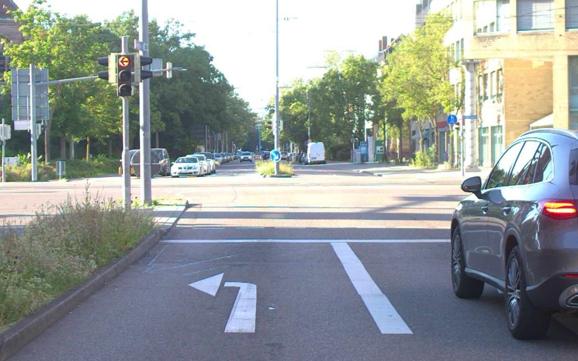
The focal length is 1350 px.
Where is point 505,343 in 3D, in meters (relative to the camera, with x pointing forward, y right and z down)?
(10.53, 1.68, 1.25)

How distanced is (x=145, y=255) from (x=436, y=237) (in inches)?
239

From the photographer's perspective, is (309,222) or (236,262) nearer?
(236,262)

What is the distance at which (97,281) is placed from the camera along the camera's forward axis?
1365 cm

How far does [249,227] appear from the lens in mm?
23451

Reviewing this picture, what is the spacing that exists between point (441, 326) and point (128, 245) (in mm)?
6743

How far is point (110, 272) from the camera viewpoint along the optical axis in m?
14.8

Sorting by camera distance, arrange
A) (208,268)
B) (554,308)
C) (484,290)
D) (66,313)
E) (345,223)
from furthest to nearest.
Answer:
(345,223) > (208,268) > (484,290) > (66,313) > (554,308)

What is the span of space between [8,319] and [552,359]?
410 centimetres

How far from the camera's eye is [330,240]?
20.9 m

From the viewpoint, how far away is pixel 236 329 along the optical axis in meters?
11.0

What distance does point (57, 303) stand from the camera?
11.5 meters

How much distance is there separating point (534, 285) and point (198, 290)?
4.95 meters

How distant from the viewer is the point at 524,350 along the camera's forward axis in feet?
33.3

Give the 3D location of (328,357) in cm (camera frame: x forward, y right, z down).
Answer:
(974, 28, 126)

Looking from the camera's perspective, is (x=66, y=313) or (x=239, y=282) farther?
(x=239, y=282)

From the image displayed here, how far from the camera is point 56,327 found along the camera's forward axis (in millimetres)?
10816

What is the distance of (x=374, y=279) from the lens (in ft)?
50.0

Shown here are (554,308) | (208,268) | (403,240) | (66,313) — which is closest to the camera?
(554,308)

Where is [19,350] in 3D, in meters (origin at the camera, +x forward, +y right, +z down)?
(9.43, -1.88, 1.19)

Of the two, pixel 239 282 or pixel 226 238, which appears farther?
pixel 226 238

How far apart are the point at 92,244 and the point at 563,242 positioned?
269 inches

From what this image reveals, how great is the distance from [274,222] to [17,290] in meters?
14.4
